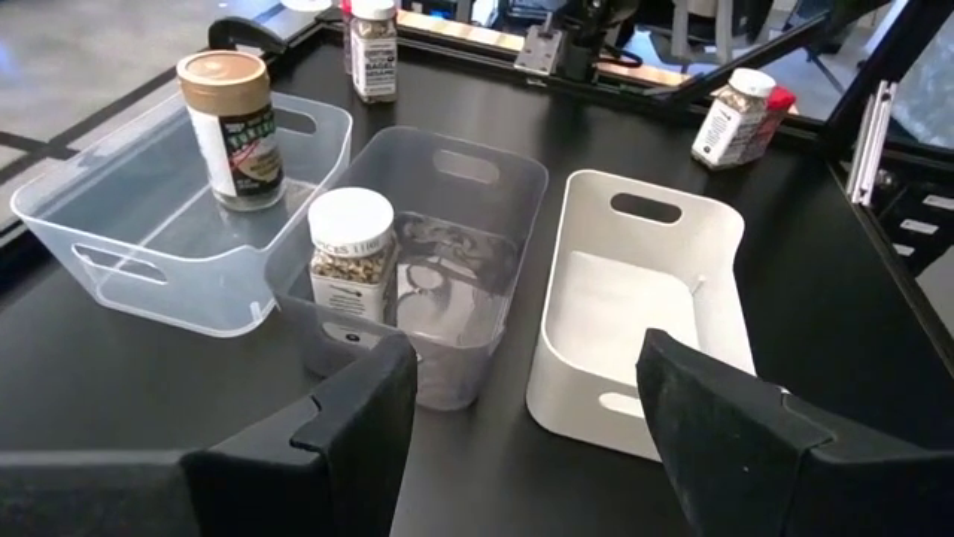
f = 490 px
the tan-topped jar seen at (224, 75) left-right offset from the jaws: left: 199 mm
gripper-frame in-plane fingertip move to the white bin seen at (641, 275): right: 135 mm and down: 94 mm
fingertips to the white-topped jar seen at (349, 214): 186 mm
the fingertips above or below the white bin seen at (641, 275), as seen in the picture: below
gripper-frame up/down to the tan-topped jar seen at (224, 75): up: 74 mm
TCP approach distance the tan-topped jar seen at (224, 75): 284 mm
